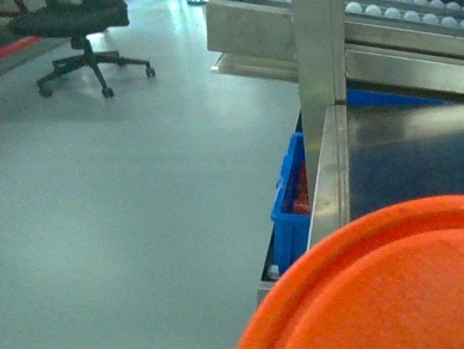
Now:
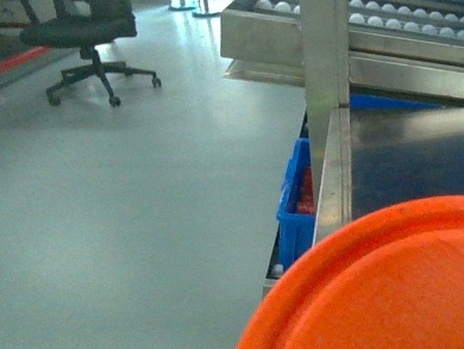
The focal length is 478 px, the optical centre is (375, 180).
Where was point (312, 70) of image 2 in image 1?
[306, 64]
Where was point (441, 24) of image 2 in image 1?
[443, 13]
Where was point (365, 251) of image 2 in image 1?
on the gripper
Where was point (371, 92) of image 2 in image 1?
[369, 87]
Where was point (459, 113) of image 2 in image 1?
[463, 110]
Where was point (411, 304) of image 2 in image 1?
moved
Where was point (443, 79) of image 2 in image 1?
[446, 73]
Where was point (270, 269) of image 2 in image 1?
[265, 270]
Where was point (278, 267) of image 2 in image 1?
[274, 268]
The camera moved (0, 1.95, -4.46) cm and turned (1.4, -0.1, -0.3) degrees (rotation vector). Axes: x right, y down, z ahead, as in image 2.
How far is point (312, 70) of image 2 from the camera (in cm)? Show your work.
Same point in image 1: (306, 64)
Lens distortion: small
With the camera's turn undone = (306, 64) rotated by (-1.4, 0.1, 0.3) degrees = (308, 76)
Disparity in y = 76 - 70 = 6 px, too small to triangulate
Depth by eye ≈ 70.0 cm
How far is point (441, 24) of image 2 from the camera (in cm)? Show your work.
Same point in image 1: (443, 13)
Lens distortion: small
With the camera's turn undone = (443, 13) rotated by (-1.4, 0.1, 0.3) degrees = (444, 26)
Disparity in x = 444 - 441 = 3 px, too small to triangulate
Depth by eye ≈ 105.2 cm
